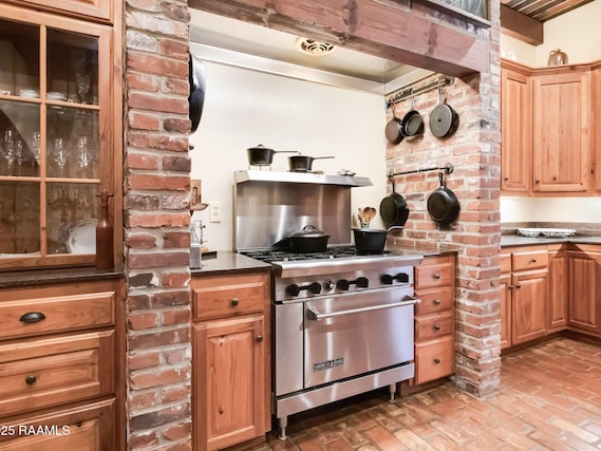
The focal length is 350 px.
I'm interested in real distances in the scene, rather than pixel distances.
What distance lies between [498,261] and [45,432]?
2.49 meters

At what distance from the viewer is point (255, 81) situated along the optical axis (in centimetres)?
249

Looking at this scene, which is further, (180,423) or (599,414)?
(599,414)

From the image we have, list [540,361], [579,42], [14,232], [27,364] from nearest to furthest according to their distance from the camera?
[27,364], [14,232], [540,361], [579,42]

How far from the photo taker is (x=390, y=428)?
1.88 m

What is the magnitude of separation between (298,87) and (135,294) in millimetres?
1965

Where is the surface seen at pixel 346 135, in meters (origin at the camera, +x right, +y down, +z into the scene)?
(0.39, -0.74, 2.85)

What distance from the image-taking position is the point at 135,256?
4.32 ft

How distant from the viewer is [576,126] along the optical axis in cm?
321

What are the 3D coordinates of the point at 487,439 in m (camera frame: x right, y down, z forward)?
(0.96, 1.10, 1.74)

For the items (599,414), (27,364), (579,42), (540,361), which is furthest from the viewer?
(579,42)

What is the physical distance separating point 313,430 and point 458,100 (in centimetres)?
223

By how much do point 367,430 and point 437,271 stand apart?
1.05 metres

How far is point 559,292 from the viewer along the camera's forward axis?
9.89ft

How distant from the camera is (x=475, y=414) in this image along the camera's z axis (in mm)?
1979

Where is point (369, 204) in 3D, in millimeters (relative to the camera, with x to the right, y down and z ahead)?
(583, -179, 2911)

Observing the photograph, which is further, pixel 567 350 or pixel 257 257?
pixel 567 350

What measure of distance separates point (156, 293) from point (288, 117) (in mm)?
1728

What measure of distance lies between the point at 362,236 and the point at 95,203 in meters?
1.52

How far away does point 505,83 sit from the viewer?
3101 millimetres

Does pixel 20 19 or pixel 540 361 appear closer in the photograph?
pixel 20 19

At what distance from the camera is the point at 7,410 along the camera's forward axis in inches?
49.6

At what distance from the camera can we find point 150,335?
1.34 m
